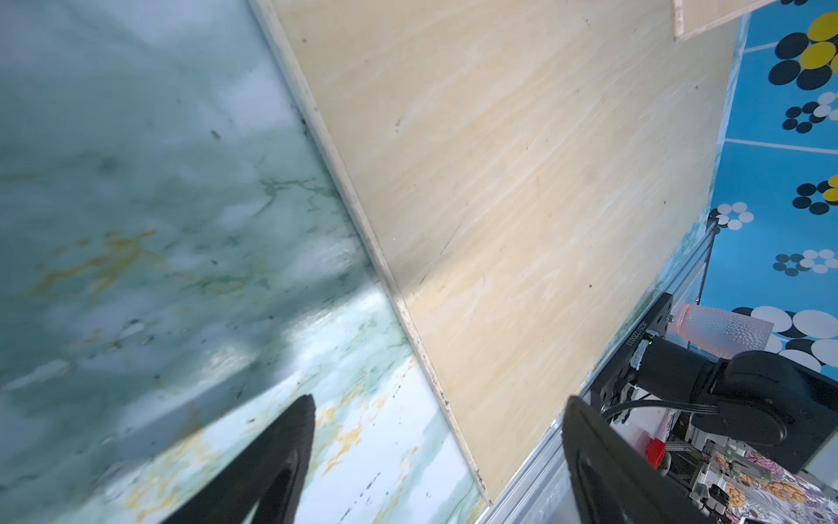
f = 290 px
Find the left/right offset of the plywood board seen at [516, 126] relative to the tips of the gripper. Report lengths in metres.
right: 0.039 m
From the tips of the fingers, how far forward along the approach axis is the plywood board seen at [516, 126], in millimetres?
86 mm
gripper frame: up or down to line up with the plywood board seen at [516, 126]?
up
